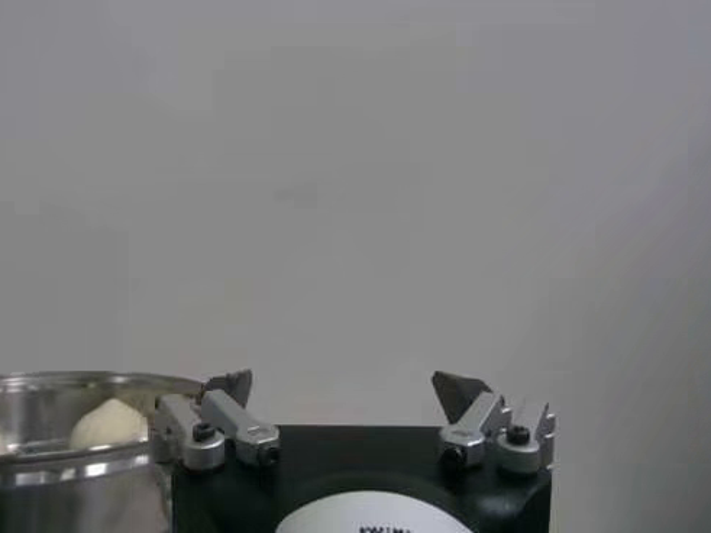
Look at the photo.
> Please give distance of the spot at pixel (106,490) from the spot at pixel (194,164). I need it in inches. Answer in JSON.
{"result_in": 20.2}
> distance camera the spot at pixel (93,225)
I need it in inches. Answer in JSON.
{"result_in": 27.1}
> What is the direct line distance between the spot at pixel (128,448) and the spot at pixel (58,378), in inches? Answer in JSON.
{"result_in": 10.5}
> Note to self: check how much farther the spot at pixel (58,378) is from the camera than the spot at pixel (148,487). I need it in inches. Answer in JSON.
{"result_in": 7.6}
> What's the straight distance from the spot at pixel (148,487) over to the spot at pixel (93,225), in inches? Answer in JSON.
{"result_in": 20.2}
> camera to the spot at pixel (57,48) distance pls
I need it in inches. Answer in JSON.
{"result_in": 27.9}
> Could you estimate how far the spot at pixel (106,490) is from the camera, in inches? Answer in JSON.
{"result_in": 11.0}
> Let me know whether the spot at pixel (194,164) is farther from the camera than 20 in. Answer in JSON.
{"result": true}
